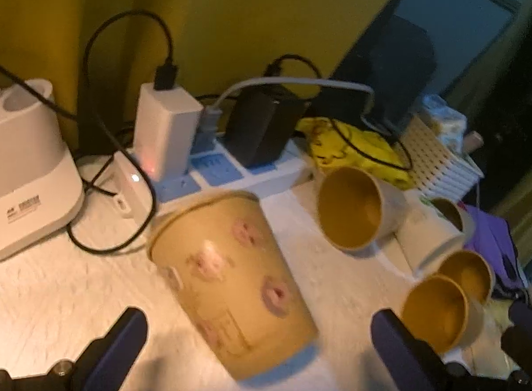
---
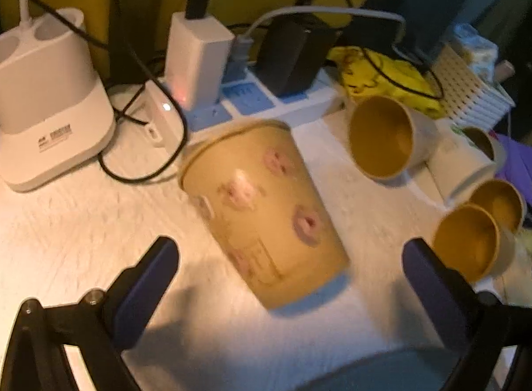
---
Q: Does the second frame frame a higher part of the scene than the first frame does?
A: no
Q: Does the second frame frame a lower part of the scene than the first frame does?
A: yes
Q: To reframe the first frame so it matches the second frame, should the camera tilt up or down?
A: down
